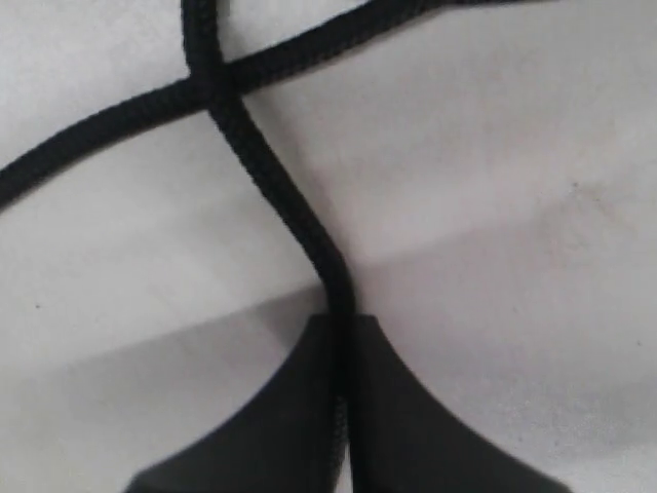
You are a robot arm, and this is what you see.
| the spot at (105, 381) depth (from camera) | 5.1 in |
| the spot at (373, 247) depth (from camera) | 4.8 in |
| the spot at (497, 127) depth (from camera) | 4.5 in |
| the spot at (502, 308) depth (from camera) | 5.1 in |
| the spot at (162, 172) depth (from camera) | 4.5 in |
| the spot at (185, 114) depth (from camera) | 4.3 in |
